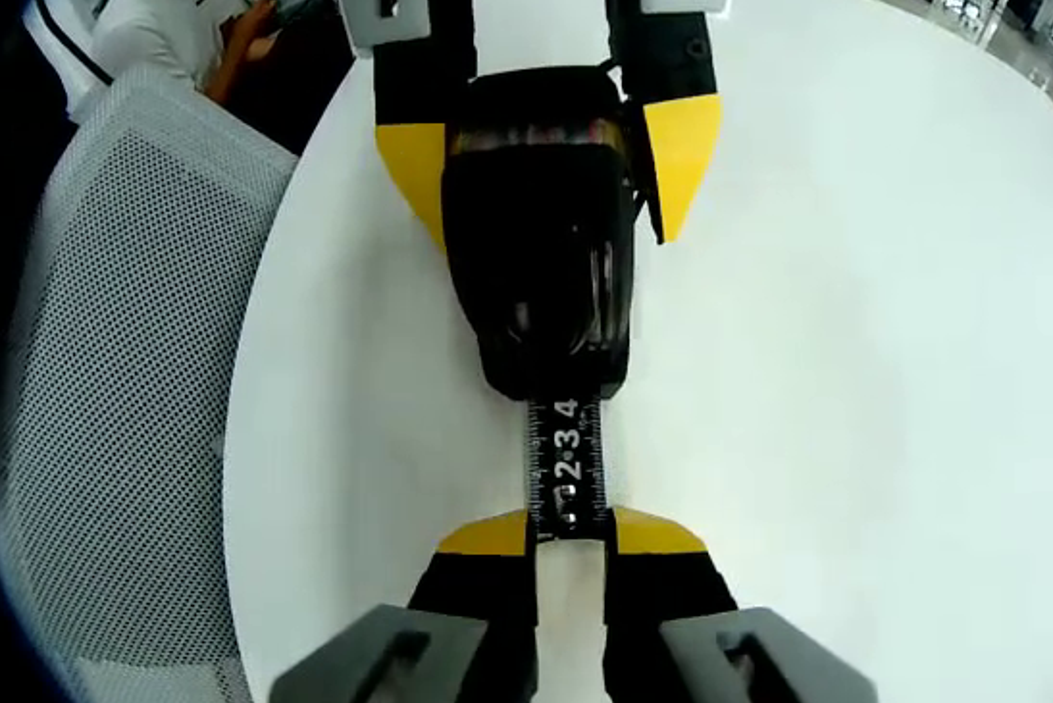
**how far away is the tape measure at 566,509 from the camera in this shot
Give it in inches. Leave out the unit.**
4.5

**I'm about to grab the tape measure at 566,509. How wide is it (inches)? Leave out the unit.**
0.9

